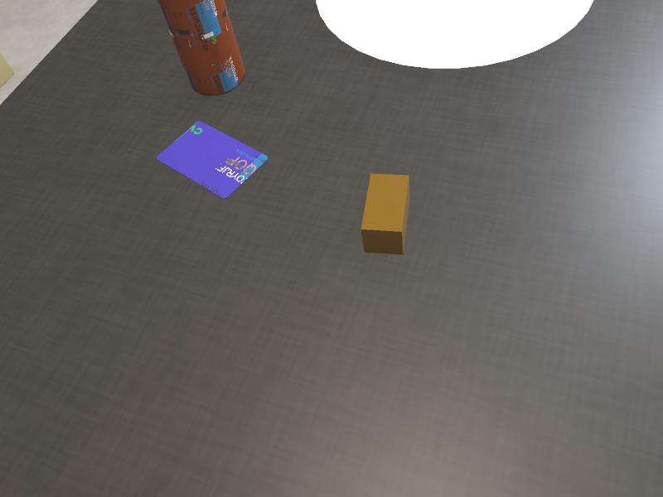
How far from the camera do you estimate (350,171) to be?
1.585 ft

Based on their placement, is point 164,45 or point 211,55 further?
point 164,45

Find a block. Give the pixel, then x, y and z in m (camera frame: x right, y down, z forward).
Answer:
(385, 214), at (0.038, -0.024, 0.418)

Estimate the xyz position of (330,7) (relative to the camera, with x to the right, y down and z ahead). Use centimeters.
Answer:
(-0.1, -23.5, 58.6)

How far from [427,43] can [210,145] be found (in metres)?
0.22

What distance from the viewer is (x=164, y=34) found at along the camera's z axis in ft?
2.05

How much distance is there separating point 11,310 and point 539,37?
19.00 inches

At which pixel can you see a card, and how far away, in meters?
(212,159), 0.509 meters

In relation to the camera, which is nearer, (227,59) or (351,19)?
(227,59)

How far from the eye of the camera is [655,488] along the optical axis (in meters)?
0.32

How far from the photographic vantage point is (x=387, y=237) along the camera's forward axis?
16.37 inches

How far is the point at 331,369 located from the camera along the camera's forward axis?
1.269 ft

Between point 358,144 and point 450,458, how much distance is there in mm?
261

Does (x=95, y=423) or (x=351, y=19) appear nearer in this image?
(x=95, y=423)

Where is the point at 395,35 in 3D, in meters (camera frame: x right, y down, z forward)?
(0.060, -0.201, 0.567)

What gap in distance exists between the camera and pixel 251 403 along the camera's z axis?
38.0 cm

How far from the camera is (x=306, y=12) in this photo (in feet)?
2.02

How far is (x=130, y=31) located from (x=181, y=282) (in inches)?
13.18

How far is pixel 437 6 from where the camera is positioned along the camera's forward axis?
1.927 feet
